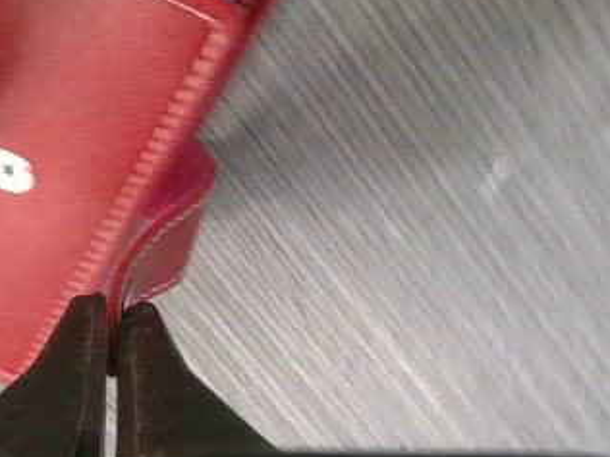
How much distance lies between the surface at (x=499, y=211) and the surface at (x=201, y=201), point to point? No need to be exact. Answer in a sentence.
The distance separating the surface at (x=499, y=211) and the surface at (x=201, y=201) is roughly 6 centimetres.
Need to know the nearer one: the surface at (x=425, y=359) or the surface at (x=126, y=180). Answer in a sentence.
Of the surface at (x=425, y=359) and the surface at (x=126, y=180), the shallower in depth is the surface at (x=126, y=180).
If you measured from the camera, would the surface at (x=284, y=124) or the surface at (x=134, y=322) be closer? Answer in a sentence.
Out of the surface at (x=284, y=124) and the surface at (x=134, y=322), closest to the camera is the surface at (x=134, y=322).
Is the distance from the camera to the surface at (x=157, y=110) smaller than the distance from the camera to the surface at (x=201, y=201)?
yes
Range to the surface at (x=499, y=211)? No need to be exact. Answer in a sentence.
The surface at (x=499, y=211) appears at a camera distance of 17 centimetres.
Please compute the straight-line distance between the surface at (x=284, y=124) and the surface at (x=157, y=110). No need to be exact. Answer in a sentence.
From the surface at (x=284, y=124) to the surface at (x=157, y=110) it is 3 centimetres.
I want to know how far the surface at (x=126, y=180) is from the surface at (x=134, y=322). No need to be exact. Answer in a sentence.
The straight-line distance between the surface at (x=126, y=180) and the surface at (x=134, y=322) is 3 centimetres.
